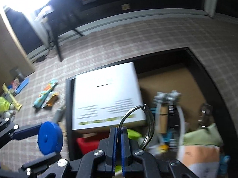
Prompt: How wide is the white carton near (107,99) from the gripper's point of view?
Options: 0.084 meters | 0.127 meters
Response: 0.127 meters

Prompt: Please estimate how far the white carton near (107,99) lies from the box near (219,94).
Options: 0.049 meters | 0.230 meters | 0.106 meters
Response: 0.230 meters

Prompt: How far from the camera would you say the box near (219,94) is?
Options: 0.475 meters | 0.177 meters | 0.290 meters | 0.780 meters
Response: 0.177 meters

